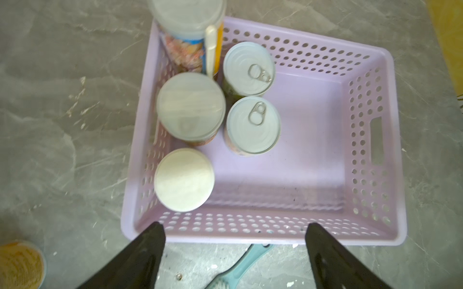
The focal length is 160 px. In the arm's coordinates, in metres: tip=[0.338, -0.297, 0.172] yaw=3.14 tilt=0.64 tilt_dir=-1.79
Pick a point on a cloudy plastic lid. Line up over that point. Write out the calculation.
Cloudy plastic lid: pixel (190, 102)
Where the gripper would land: (216, 190)
Offset right in the picture ≈ -0.035 m
Offset up in the picture ≈ 0.101 m
Picture right, in the arm's axes = (cos(yaw), sin(yaw)) = (cos(3.14), sin(3.14)) = (-1.000, 0.002)
Picture up, in the arm's axes = (-sin(yaw), cos(yaw)) = (-0.002, -1.000)
Move = offset right * picture right + offset up * picture up = -0.035 * (-1.000, 0.002) + 0.101 * (-0.002, -1.000) = (0.035, -0.101) m
New position = tip + move = (0.338, -0.297) + (0.035, -0.101) = (0.373, -0.398) m
Length of the move = sqrt(0.035^2 + (-0.101)^2) = 0.107 m
Lined up to begin with (within 0.02 m)? 0.107 >= 0.02, so no
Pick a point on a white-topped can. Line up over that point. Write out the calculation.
White-topped can: pixel (253, 127)
Where the gripper would land: (216, 190)
Offset right in the picture ≈ 0.044 m
Offset up in the picture ≈ 0.084 m
Picture right, in the arm's axes = (cos(yaw), sin(yaw)) = (cos(3.14), sin(3.14)) = (-1.000, 0.002)
Picture up, in the arm's axes = (-sin(yaw), cos(yaw)) = (-0.002, -1.000)
Move = offset right * picture right + offset up * picture up = 0.044 * (-1.000, 0.002) + 0.084 * (-0.002, -1.000) = (-0.044, -0.084) m
New position = tip + move = (0.338, -0.297) + (-0.044, -0.084) = (0.294, -0.381) m
Length of the move = sqrt((-0.044)^2 + (-0.084)^2) = 0.095 m
Lined up to begin with (within 0.02 m)? 0.095 >= 0.02, so no
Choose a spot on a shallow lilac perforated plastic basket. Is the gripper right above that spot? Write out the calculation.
Shallow lilac perforated plastic basket: pixel (327, 178)
Where the gripper would land: (216, 190)
Offset right in the picture ≈ 0.195 m
Offset up in the picture ≈ 0.015 m
Picture right, in the arm's axes = (cos(yaw), sin(yaw)) = (cos(3.14), sin(3.14)) = (-1.000, 0.002)
Picture up, in the arm's axes = (-sin(yaw), cos(yaw)) = (-0.002, -1.000)
Move = offset right * picture right + offset up * picture up = 0.195 * (-1.000, 0.002) + 0.015 * (-0.002, -1.000) = (-0.195, -0.015) m
New position = tip + move = (0.338, -0.297) + (-0.195, -0.015) = (0.143, -0.312) m
Length of the move = sqrt((-0.195)^2 + (-0.015)^2) = 0.196 m
Lined up (within 0.02 m)? 0.196 >= 0.02, so no
